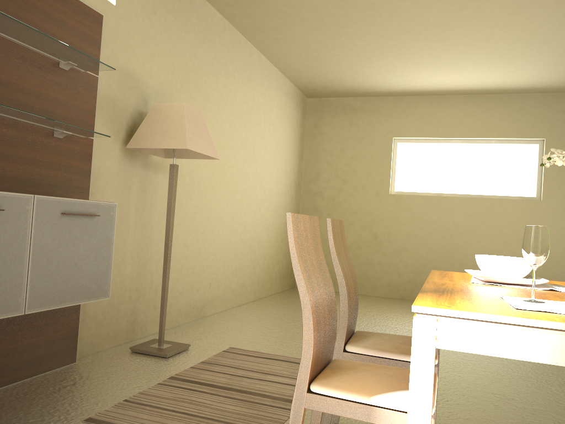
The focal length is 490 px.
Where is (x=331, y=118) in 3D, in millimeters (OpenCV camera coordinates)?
(759, -1445, 7604)

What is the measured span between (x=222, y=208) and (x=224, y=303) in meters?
1.04

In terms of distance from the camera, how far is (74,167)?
9.92ft

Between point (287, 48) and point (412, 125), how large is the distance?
2.51 meters

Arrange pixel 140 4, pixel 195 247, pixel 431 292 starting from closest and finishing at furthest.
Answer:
pixel 431 292 < pixel 140 4 < pixel 195 247

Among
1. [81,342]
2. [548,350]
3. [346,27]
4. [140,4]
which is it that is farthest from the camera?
[346,27]

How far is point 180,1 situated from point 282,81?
2633mm

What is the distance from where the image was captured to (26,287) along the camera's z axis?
90.9 inches

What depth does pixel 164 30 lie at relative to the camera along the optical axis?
3.92m

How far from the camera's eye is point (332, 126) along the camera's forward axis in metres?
7.59

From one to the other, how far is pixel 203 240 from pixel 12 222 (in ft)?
8.48

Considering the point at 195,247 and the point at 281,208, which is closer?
the point at 195,247

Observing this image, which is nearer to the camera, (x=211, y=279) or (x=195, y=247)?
(x=195, y=247)

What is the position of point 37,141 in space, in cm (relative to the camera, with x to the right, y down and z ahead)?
(-138, -40, 275)

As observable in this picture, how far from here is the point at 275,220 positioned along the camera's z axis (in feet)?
21.8

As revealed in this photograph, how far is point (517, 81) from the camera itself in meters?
6.25

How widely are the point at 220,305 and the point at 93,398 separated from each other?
104 inches

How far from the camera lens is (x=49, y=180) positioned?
2844mm

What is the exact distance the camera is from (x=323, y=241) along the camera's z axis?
756 cm

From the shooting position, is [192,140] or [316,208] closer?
[192,140]

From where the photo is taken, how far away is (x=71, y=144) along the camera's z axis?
2991mm

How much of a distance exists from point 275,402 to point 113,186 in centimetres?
184

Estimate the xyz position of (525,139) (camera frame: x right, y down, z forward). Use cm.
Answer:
(336, -100, 676)
